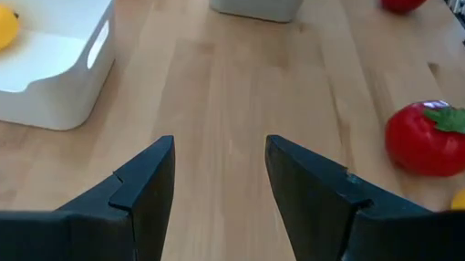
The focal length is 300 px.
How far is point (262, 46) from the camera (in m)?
0.377
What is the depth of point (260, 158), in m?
0.278
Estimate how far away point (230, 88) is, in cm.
32.7
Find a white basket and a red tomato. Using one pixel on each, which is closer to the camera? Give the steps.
White basket: at (29, 85), depth ≈ 21.7 cm
Red tomato: at (432, 131), depth ≈ 24.2 cm
Comparison: 21.7 < 24.2
Closer to the camera: white basket
